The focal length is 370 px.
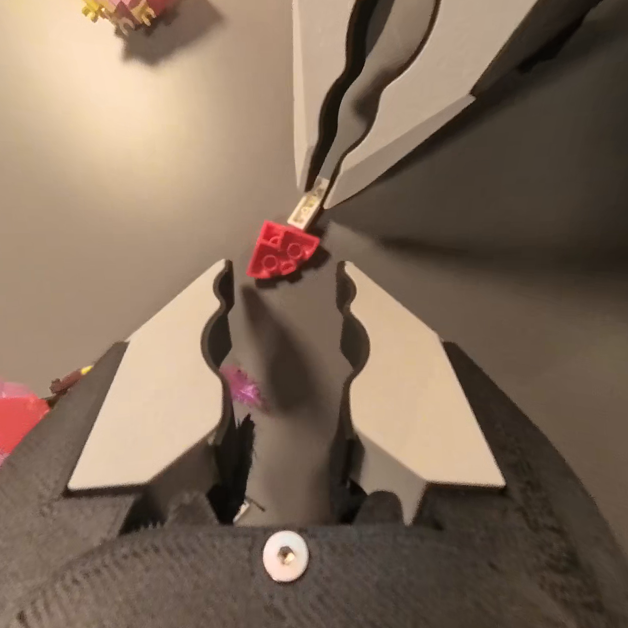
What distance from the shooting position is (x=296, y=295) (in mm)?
155

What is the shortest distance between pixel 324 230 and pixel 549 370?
10.2cm

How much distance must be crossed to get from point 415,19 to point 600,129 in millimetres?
91

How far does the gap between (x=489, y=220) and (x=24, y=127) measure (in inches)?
8.63

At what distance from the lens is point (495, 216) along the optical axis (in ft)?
0.506

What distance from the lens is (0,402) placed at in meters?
0.098

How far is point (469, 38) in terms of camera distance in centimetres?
10.0

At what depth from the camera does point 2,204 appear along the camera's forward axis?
0.543 feet

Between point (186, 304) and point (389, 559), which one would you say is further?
point (186, 304)

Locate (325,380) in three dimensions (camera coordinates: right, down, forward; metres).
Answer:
(0.004, 0.026, 0.151)

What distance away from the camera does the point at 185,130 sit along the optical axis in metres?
0.165

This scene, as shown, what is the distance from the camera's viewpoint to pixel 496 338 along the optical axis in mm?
149

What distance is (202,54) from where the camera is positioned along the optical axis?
0.168 meters

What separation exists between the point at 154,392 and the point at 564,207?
16.4 cm

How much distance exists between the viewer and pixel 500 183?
0.155m

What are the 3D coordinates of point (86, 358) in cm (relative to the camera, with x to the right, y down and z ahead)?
(-10.0, 1.9, 15.6)

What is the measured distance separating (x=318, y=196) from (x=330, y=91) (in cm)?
4.1

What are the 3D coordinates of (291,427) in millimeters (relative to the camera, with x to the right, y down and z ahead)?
(-10, 45, 149)

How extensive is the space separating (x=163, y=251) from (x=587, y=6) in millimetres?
156
